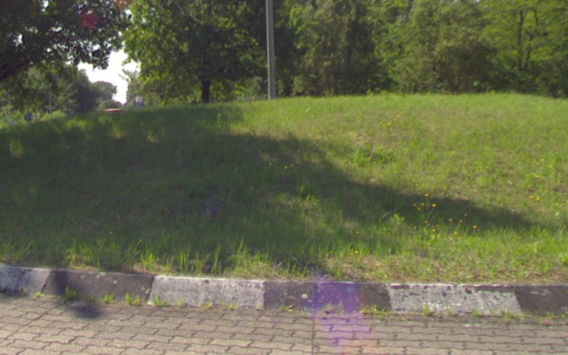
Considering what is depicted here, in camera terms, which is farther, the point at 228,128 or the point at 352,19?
the point at 352,19

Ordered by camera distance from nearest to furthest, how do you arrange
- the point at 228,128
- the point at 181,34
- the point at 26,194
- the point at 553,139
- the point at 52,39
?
the point at 26,194 < the point at 553,139 < the point at 228,128 < the point at 52,39 < the point at 181,34

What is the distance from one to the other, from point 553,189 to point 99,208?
5.03m

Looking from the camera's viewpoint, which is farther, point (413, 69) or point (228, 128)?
point (413, 69)

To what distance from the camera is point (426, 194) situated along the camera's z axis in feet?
27.6

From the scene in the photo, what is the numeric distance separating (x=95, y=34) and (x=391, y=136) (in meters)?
12.6

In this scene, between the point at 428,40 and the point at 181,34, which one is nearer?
the point at 181,34

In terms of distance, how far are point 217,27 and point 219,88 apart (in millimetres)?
6594

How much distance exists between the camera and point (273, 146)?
33.0 feet

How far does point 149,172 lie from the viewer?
30.9 ft

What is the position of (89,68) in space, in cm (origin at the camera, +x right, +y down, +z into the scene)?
(-677, -367, 2429)

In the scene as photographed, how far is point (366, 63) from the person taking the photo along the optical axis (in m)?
41.9

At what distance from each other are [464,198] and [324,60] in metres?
34.2

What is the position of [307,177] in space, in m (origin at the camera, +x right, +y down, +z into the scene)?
(0.25, 0.00, 8.89)

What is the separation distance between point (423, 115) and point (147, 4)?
1426 centimetres

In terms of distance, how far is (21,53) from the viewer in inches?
776

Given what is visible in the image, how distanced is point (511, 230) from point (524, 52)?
37586mm

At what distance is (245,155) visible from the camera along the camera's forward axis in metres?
9.80

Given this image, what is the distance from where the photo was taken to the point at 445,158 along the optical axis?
9681 mm

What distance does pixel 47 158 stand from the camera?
34.3ft

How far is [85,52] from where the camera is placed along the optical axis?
22.0m

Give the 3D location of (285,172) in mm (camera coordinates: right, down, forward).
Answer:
(-7, -61, 9016)

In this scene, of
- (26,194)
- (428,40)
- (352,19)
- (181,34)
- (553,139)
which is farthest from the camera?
(352,19)
